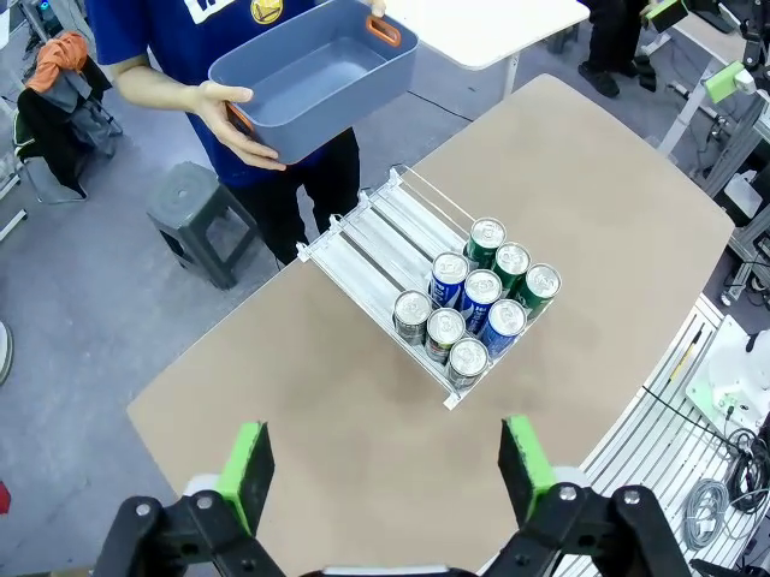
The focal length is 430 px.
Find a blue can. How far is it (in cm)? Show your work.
Pixel: (450, 265)
Edge pixels: (432, 279), (463, 282)
Size in pixels = √((463 - 432)² + (282 - 279)²) = 31 px
True size ≈ 4.3 cm
Depth = focal length × true size / size in pixels = 430 × 4.3 / 31 = 59.6 cm
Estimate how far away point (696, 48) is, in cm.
234.5
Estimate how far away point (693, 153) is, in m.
1.96
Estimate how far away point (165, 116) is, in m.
2.17
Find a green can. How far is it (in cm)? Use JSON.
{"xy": [542, 285], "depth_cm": 57.4}
